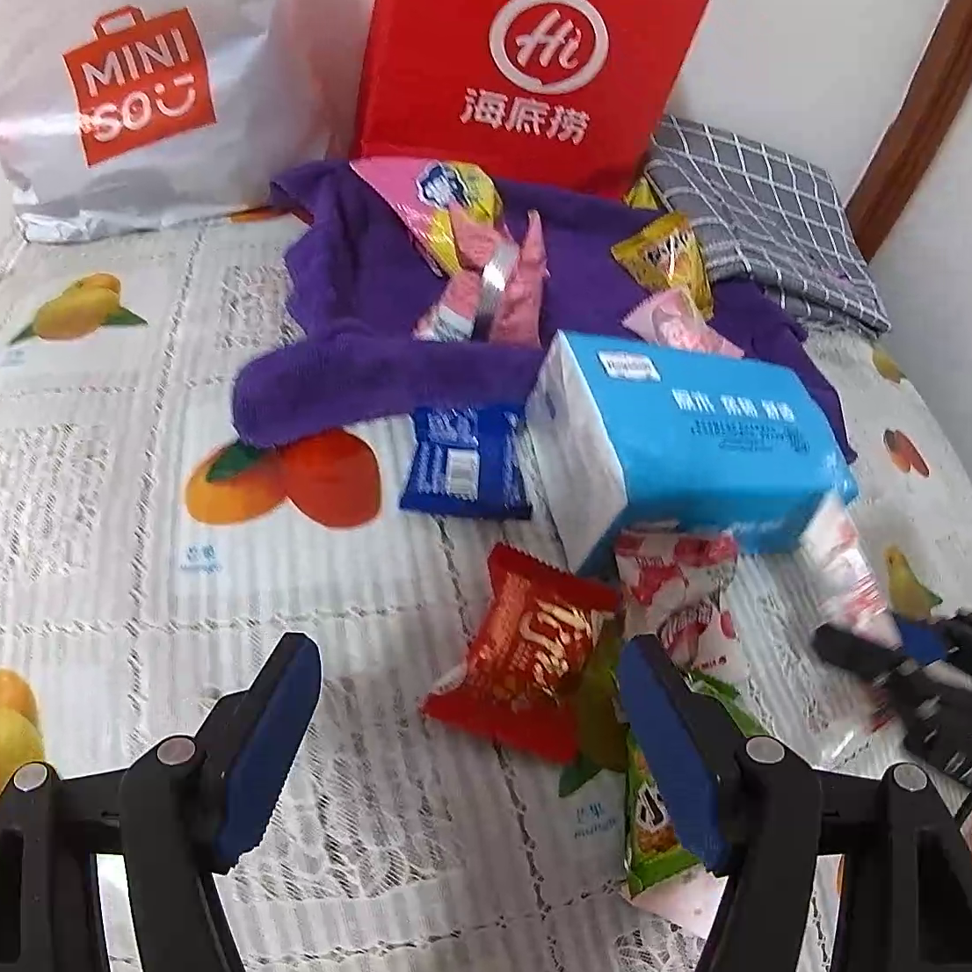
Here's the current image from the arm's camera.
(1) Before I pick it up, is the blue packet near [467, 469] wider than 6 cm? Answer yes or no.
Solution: no
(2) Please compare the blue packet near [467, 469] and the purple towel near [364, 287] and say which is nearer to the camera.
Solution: the blue packet
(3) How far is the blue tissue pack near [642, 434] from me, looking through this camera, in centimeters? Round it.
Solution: approximately 19 cm
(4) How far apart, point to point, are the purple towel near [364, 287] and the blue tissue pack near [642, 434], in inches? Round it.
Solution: approximately 7 in
